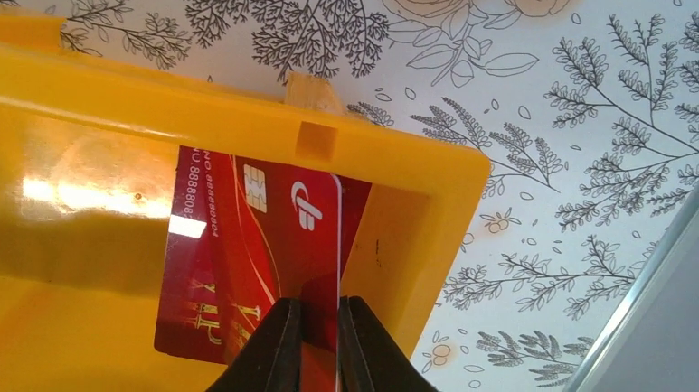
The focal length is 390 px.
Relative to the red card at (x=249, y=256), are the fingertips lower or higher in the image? lower
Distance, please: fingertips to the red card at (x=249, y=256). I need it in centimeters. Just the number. 2.8
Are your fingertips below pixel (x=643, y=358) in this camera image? no
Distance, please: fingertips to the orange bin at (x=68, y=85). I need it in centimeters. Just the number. 7.3
